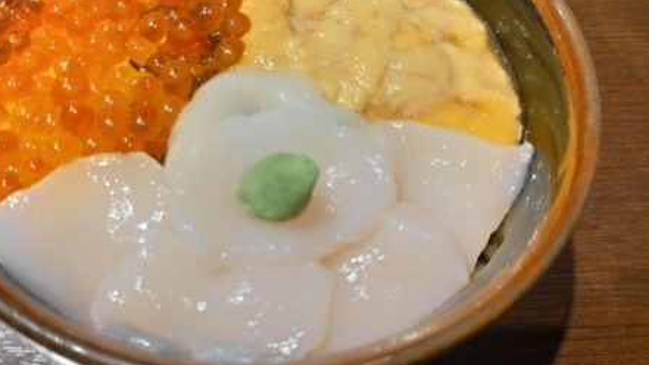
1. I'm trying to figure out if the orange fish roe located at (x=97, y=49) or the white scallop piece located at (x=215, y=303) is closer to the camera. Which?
The nearer one is the white scallop piece.
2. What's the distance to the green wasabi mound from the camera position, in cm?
23.8 centimetres, roughly.
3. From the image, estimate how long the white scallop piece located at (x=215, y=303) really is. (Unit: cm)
4.7 centimetres end to end.
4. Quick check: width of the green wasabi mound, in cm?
Around 1.7 centimetres, I'd say.
